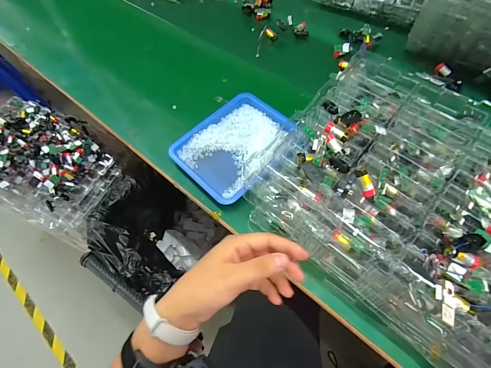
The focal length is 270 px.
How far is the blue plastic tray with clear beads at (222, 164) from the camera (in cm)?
53.1
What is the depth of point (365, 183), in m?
0.34
